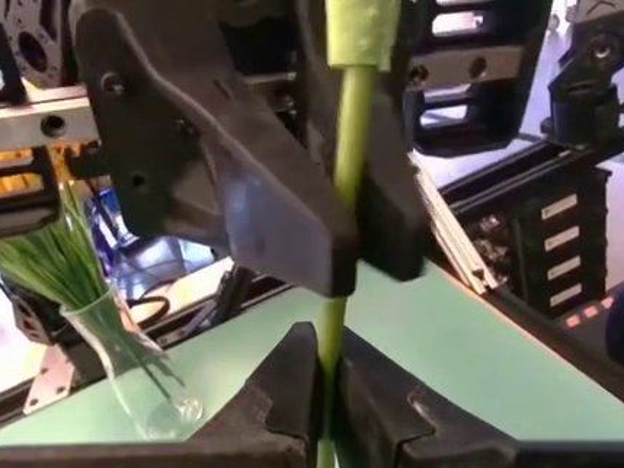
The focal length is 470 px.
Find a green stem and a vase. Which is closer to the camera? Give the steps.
Green stem: pixel (358, 82), depth ≈ 7.3 cm
Vase: pixel (162, 406), depth ≈ 41.9 cm
Compare the depths: 7.3 < 41.9
Closer to the camera: green stem
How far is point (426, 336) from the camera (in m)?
0.386
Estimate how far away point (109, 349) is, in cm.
36.1
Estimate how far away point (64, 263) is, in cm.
31.7
